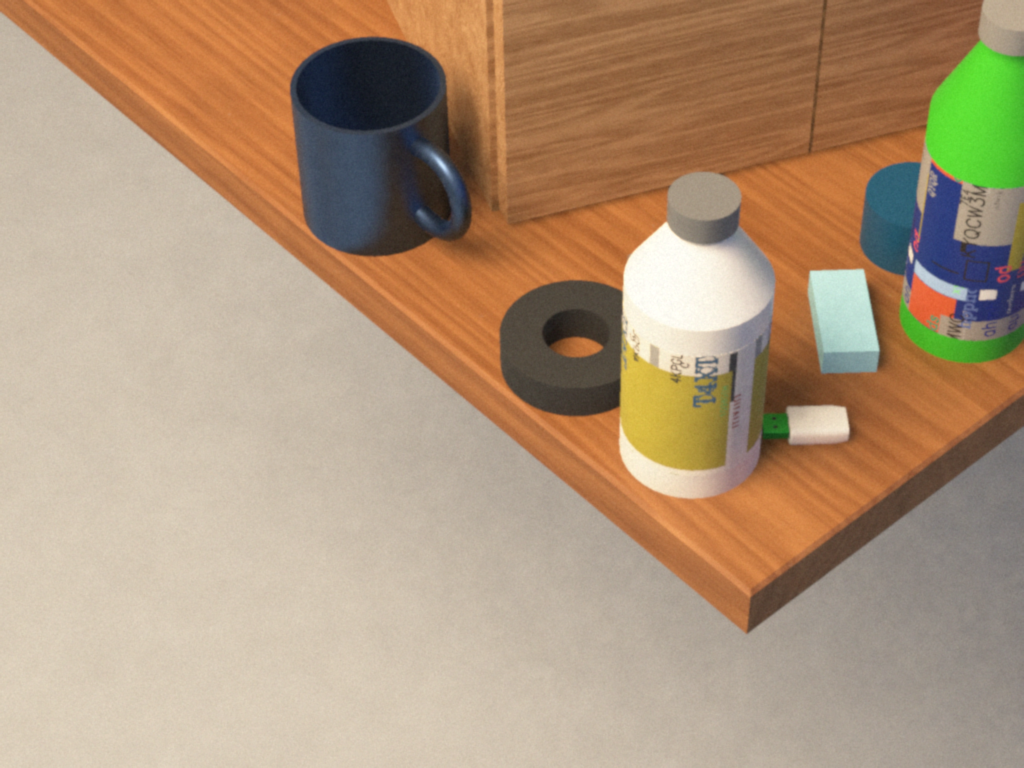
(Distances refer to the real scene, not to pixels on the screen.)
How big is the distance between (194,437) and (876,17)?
1.22 m

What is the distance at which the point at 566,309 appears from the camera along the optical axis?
106.0 cm

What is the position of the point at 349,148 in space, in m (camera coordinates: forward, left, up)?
(1.066, 0.077, 0.112)

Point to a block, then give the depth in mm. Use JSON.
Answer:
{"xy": [843, 321], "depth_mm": 1058}

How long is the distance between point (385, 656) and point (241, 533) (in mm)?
204

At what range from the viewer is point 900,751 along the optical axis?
6.348 feet

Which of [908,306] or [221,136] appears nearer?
[908,306]

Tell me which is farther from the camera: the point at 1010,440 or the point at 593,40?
the point at 1010,440

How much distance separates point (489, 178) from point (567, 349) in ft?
0.36

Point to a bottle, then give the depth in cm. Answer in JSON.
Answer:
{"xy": [695, 345], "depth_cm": 93.2}

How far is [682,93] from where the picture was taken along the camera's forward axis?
1.10 metres

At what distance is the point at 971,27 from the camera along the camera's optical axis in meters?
1.14

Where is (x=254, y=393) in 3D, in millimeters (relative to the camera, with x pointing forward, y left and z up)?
(2245, 258, -10)

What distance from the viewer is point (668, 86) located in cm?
109.7

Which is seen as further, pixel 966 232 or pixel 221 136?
pixel 221 136

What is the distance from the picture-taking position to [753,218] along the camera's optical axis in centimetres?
113.0

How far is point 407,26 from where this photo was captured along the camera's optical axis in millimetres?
1225

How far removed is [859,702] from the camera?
1971 millimetres

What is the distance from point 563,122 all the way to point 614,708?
0.97 metres
